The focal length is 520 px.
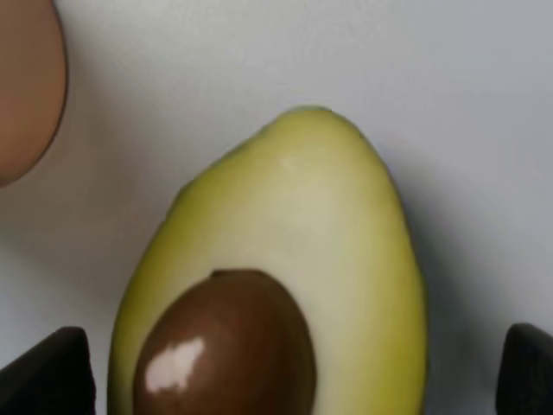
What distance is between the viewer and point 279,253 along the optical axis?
9.2cm

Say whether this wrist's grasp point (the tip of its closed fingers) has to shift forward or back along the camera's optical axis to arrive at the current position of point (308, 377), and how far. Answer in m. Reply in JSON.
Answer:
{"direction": "back", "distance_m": 0.031}

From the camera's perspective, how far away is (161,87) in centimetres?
12.1

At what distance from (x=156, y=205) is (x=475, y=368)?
8.9 centimetres

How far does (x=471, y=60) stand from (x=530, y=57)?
1.1 centimetres

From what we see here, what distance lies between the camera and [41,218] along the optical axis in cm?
13.8

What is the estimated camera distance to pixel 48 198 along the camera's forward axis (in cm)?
13.6

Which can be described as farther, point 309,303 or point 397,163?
point 397,163

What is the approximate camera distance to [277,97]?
0.117m

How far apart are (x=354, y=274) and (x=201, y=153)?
0.054 meters

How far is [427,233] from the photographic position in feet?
0.402

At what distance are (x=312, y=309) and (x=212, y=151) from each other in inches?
1.99

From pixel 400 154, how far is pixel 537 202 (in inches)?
1.22

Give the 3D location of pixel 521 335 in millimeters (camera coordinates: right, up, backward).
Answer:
(52, -27, -114)

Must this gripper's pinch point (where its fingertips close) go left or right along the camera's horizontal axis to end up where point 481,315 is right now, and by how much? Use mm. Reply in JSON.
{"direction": "right", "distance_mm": 46}

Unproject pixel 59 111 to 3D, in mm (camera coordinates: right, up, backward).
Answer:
(-52, 23, -126)

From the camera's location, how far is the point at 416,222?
12.2 cm

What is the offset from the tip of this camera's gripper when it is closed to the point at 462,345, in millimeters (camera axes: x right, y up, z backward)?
(43, -4, -10)

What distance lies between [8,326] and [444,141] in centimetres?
12.8

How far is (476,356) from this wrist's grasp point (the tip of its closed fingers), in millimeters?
48

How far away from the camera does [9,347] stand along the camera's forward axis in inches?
6.06

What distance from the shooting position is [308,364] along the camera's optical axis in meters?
0.089

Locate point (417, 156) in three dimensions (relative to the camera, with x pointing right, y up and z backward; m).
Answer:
(0.031, 0.011, -0.117)

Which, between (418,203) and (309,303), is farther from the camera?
(418,203)

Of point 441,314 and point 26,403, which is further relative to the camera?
point 441,314
